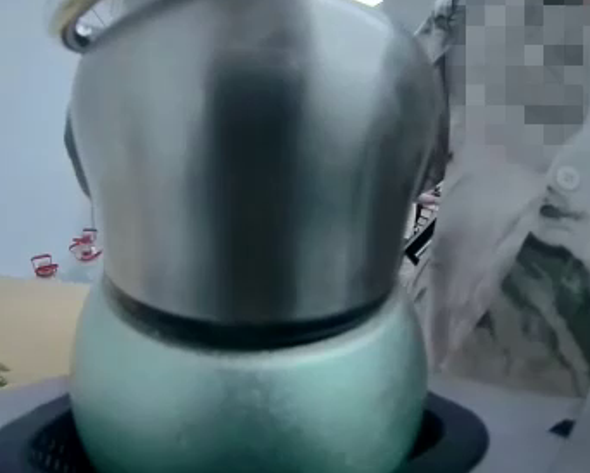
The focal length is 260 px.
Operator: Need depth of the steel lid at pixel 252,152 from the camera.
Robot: About 0.054 metres
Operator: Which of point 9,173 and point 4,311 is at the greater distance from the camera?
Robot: Point 9,173
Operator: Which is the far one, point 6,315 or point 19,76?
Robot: Point 19,76
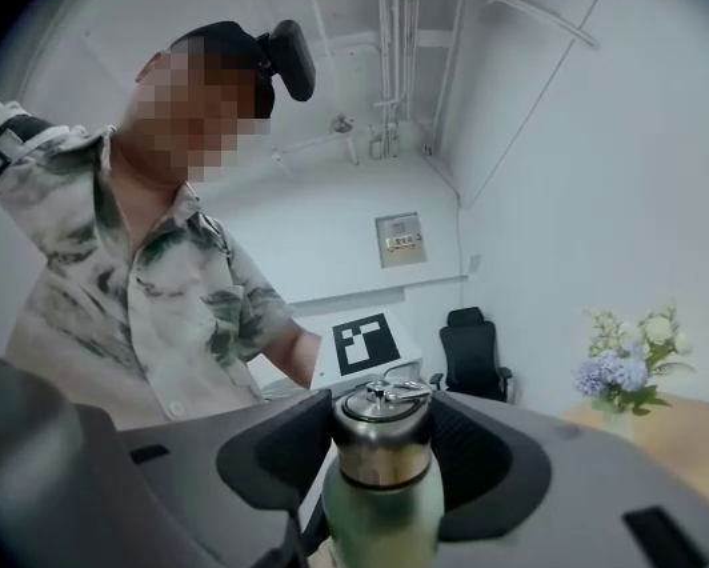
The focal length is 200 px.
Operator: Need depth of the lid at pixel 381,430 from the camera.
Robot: About 0.073 metres
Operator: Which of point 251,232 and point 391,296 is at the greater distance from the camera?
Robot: Point 251,232
